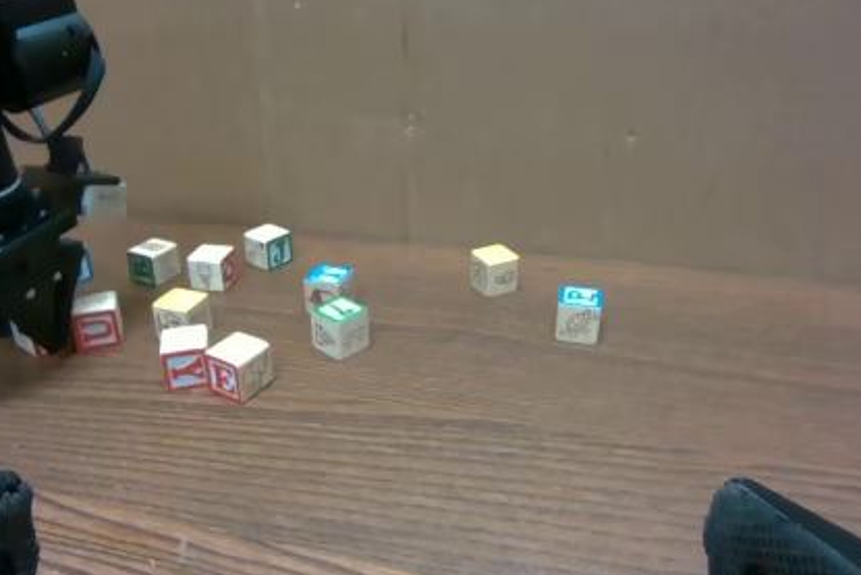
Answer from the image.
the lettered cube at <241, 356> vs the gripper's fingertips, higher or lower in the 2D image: higher
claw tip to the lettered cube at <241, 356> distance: 13 inches
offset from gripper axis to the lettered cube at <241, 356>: left by 4 inches, down by 6 inches
